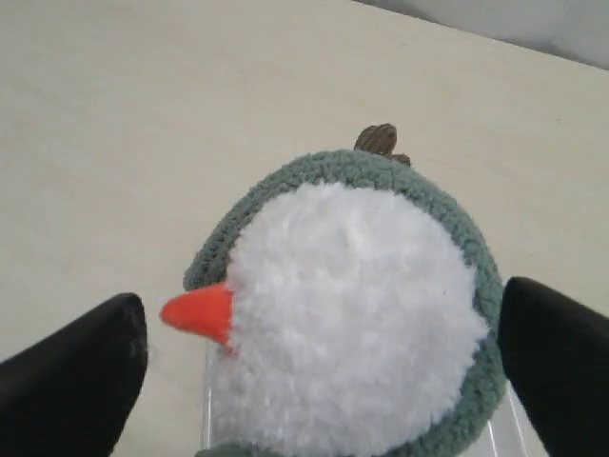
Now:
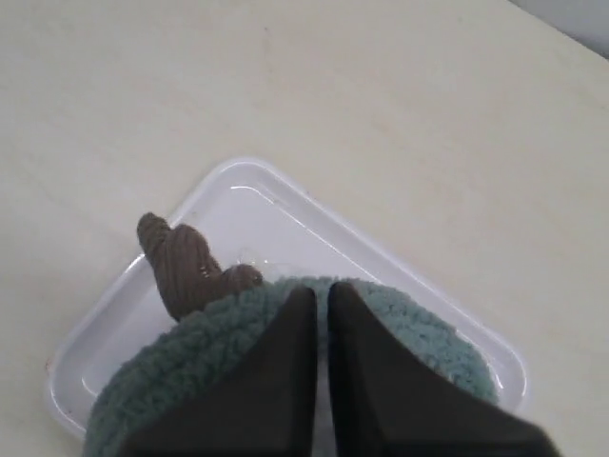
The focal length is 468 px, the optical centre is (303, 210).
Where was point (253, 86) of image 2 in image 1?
[234, 108]
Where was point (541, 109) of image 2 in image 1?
[484, 95]
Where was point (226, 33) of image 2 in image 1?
[214, 78]
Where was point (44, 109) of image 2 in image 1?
[78, 141]
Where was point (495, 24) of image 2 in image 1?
[433, 43]
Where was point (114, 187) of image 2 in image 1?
[126, 186]
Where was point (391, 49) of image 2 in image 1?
[345, 70]
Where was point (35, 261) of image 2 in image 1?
[64, 242]
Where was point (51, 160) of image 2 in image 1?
[81, 173]
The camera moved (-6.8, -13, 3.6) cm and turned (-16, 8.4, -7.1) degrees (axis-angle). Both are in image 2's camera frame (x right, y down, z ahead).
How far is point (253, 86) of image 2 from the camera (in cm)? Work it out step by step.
Same point in image 1: (234, 108)
Lens distortion: small
Corrected for the turn = (234, 108) rotated by (16, -8.4, 7.1) degrees = (174, -62)
Shift in y = -62 - 86 = -148 px
Pixels from centre = -62 - 210 = -272 px
Depth = (focal length * move down - pixels from centre * move ahead) / shift = (468 * (-13) - (-272) * 3.6) / (-148) = (-6084 - (-979.2)) / (-148) = -5104.8 / (-148) = 34.5 cm
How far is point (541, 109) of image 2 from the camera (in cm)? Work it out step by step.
Same point in image 1: (484, 95)
Lens distortion: small
Corrected for the turn = (484, 95) rotated by (16, -8.4, 7.1) degrees = (445, -26)
Shift in y = -26 - 109 = -135 px
Pixels from centre = -26 - 210 = -236 px
Depth = (focal length * move down - pixels from centre * move ahead) / shift = (468 * (-13) - (-236) * 3.6) / (-135) = (-6084 - (-849.6)) / (-135) = -5234.4 / (-135) = 38.8 cm
